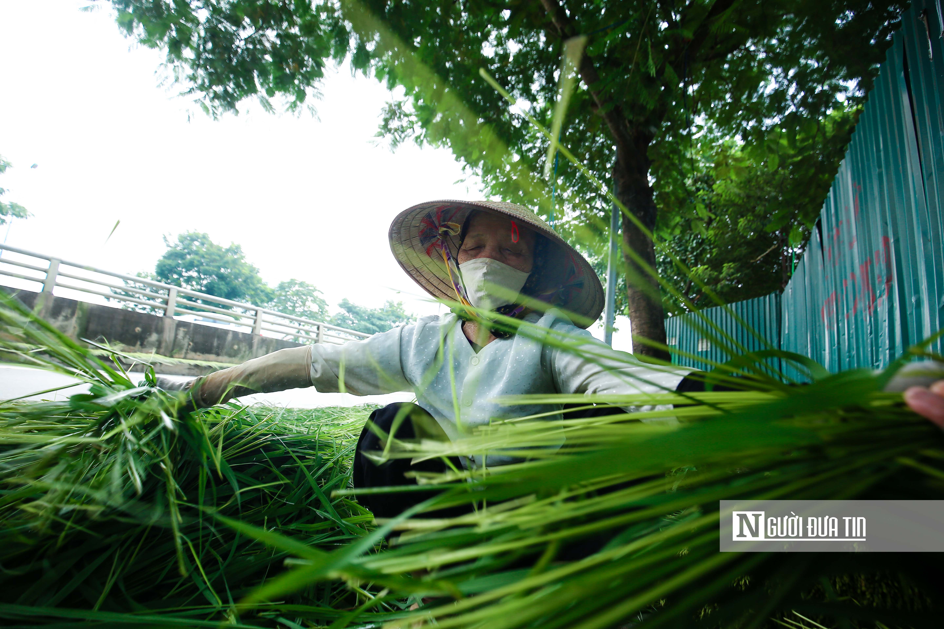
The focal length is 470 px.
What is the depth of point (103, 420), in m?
0.629
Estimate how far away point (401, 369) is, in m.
0.880
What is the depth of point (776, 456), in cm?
33.1
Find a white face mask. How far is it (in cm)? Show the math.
Location: (491, 282)
Opposite edges: (463, 276), (520, 289)
Size in pixels = √((520 − 463)² + (289 − 276)²) = 58 px
Actual size ≈ 11.3 cm
Depth = focal length × actual size / size in pixels = 470 × 11.3 / 58 = 91.6 cm
